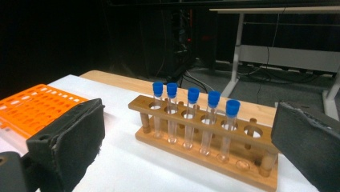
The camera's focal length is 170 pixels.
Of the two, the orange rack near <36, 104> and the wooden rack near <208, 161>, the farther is the orange rack.
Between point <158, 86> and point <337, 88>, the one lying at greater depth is point <337, 88>.
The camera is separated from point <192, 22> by 202.8 centimetres.
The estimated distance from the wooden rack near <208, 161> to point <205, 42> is 169.0 centimetres.
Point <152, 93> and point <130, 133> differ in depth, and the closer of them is point <130, 133>.
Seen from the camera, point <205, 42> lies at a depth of 180.0 centimetres.
